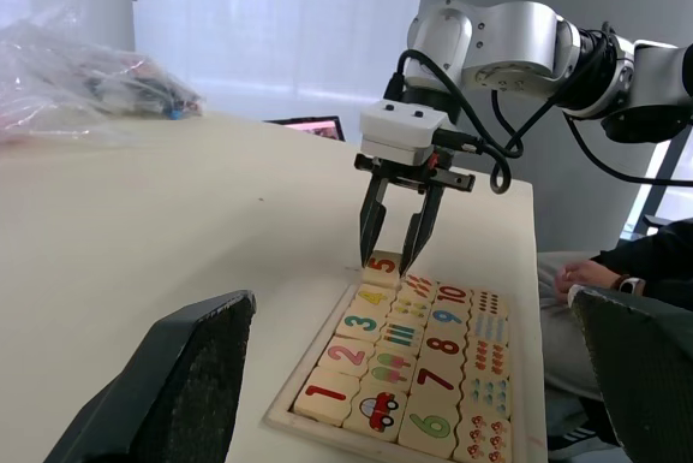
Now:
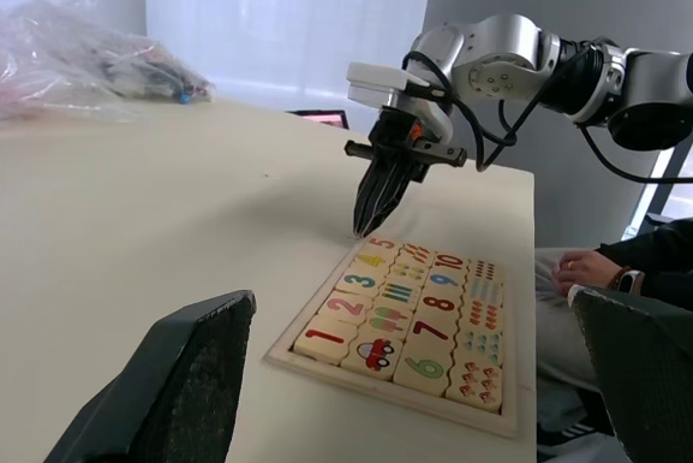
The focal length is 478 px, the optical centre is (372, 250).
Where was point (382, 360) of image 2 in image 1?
[386, 418]
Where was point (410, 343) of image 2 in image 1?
[414, 396]
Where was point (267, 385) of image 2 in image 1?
[266, 449]
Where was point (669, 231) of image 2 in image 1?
[668, 234]
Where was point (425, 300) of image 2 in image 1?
[429, 342]
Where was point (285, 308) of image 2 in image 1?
[283, 359]
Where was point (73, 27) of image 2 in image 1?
[59, 45]
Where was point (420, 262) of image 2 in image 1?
[423, 297]
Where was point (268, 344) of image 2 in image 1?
[266, 403]
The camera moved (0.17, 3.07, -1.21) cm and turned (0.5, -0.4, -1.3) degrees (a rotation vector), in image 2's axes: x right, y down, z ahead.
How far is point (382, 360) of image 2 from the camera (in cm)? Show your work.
Same point in image 1: (386, 418)
Lens distortion: small
Corrected for the turn = (386, 418) rotated by (-0.5, 0.4, 1.3) degrees = (386, 423)
Disparity in y = 423 - 360 = 63 px
Pixels from centre = 423 - 250 = 173 px
Depth = (focal length * move down - pixels from centre * move ahead) / disparity = (478 * 3.07 - 173 * (-1.21)) / 63 = (1467.46 - (-209.33)) / 63 = 1676.79 / 63 = 26.6 cm
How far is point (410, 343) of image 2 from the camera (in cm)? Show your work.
Same point in image 1: (414, 396)
Lens distortion: small
Corrected for the turn = (414, 396) rotated by (-0.5, 0.4, 1.3) degrees = (414, 402)
Disparity in y = 402 - 343 = 59 px
Pixels from centre = 402 - 250 = 152 px
Depth = (focal length * move down - pixels from centre * move ahead) / disparity = (478 * 3.07 - 152 * (-1.21)) / 59 = (1467.46 - (-183.92)) / 59 = 1651.38 / 59 = 28.0 cm
